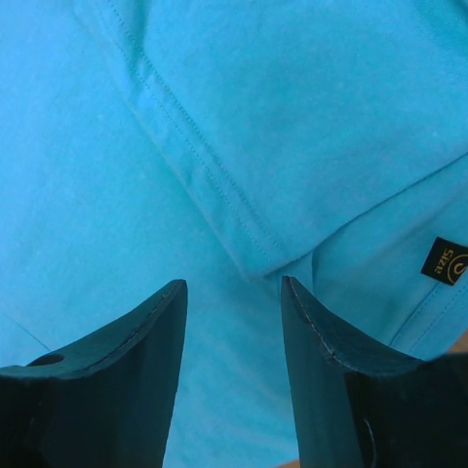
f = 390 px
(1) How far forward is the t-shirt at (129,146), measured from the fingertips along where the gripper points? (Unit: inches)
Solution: About 2.5 in.
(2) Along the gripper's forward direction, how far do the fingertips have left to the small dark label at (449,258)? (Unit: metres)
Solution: 0.009 m ahead.
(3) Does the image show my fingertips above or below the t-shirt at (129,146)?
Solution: The fingertips appear below the t-shirt at (129,146) in the image.
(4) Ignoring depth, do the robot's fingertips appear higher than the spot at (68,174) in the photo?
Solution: No.
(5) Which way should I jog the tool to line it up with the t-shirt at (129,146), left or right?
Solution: The t-shirt at (129,146)? left.
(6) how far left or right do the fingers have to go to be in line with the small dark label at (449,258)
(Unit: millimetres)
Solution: Roughly 86 mm right.
